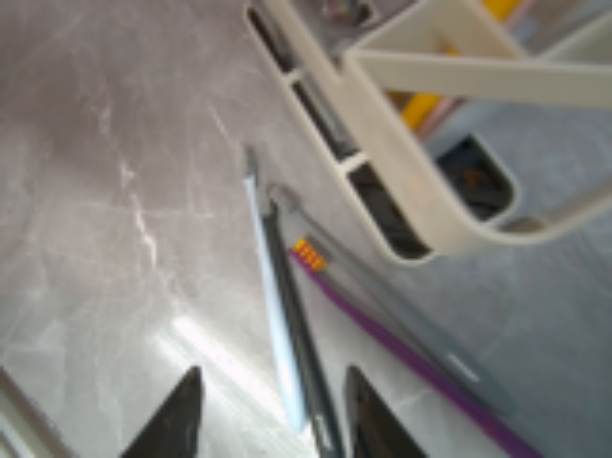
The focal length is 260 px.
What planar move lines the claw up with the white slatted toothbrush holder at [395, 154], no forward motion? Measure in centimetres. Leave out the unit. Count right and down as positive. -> +3.8, -7.0
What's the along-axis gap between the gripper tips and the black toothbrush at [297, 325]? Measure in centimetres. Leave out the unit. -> 7.2
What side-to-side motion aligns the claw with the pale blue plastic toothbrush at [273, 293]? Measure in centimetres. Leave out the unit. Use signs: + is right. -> -0.2
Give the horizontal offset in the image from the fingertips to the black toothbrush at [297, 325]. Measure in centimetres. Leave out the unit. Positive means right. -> +1.5
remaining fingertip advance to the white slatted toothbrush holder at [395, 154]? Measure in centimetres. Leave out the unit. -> 2.3
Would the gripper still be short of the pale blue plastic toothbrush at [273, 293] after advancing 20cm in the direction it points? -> no
